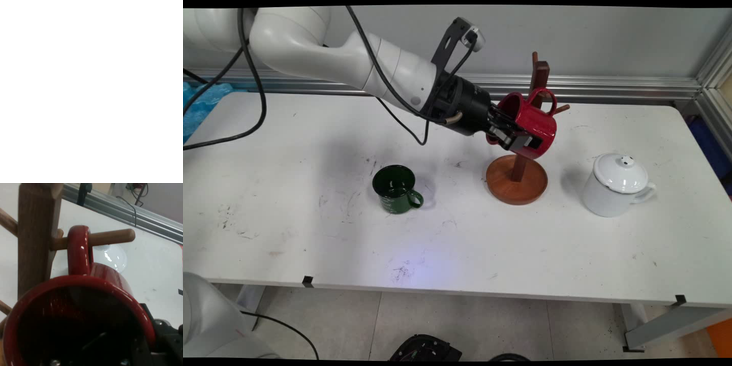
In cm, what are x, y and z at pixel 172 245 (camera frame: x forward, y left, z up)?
(71.9, -25.2, 9.0)

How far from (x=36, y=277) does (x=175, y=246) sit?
24.25 inches

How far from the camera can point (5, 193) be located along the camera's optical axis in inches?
26.76

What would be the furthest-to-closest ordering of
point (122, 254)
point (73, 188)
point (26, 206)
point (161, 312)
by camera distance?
point (73, 188) → point (161, 312) → point (122, 254) → point (26, 206)

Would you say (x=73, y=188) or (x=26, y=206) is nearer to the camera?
(x=26, y=206)

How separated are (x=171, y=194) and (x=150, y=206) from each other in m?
0.106

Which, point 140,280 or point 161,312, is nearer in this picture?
point 161,312

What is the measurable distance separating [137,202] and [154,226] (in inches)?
8.35

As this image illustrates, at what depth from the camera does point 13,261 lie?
1.692 feet

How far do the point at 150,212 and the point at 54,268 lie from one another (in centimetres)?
56.1

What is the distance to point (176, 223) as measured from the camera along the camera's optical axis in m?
0.936

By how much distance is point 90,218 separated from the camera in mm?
708

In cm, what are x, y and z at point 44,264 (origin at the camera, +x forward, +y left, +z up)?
(18.5, 3.7, 0.8)

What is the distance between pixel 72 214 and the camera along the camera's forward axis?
69.8 centimetres

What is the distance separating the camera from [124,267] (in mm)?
425

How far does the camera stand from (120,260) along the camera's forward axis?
1.407ft

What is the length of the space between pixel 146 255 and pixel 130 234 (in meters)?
0.511

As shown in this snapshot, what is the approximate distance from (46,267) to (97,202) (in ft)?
2.564

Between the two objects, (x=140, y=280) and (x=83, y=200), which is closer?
(x=140, y=280)

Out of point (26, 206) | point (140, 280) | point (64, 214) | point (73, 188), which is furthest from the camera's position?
point (73, 188)

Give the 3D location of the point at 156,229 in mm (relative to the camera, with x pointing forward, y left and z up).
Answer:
(921, -260, 181)

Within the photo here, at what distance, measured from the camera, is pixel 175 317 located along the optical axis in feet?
1.720

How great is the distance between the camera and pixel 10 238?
56.1cm
